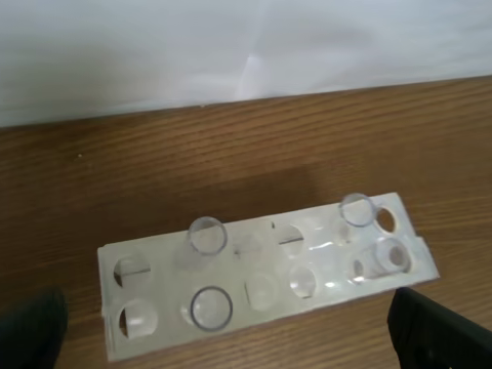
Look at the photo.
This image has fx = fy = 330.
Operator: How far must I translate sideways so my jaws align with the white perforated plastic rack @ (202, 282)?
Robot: 0.6 inches left
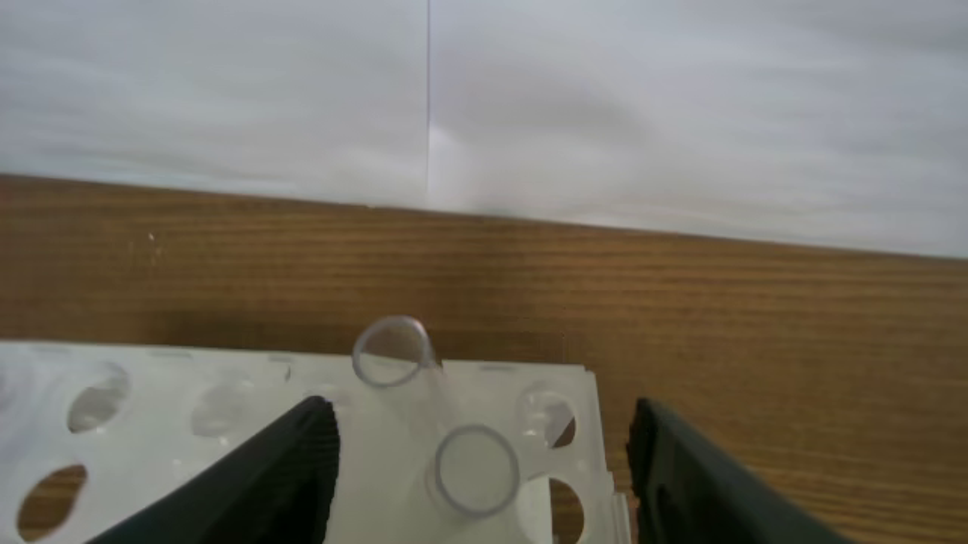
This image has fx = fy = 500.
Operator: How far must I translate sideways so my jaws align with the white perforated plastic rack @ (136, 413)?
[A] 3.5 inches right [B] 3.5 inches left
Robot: [B]
